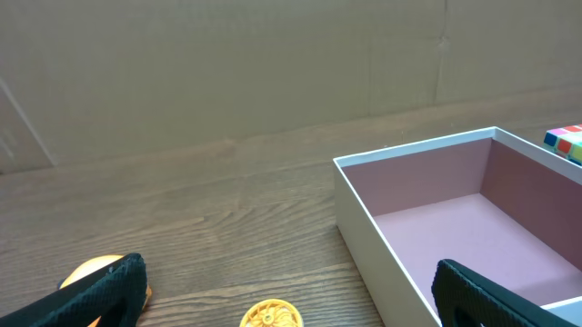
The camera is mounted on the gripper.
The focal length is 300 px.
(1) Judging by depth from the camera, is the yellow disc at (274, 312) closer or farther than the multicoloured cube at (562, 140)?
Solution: closer
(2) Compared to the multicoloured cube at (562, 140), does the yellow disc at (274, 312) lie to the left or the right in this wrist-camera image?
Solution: left
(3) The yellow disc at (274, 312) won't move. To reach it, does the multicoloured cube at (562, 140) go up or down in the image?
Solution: down
